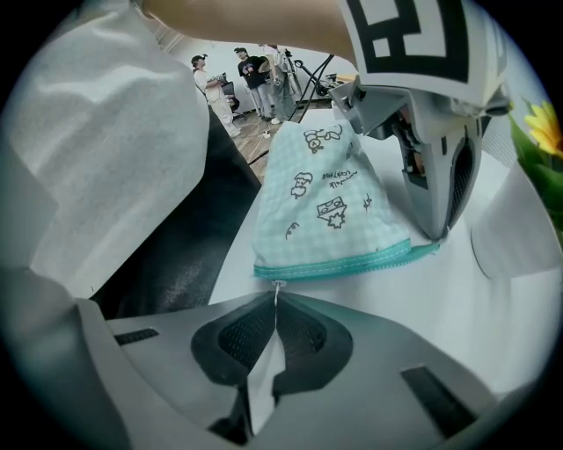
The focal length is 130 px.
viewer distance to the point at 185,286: 0.103 metres
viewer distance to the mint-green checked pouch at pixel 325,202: 0.107 metres
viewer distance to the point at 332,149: 0.099 metres
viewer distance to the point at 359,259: 0.084 metres
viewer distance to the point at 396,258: 0.079 metres
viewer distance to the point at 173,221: 0.101 metres
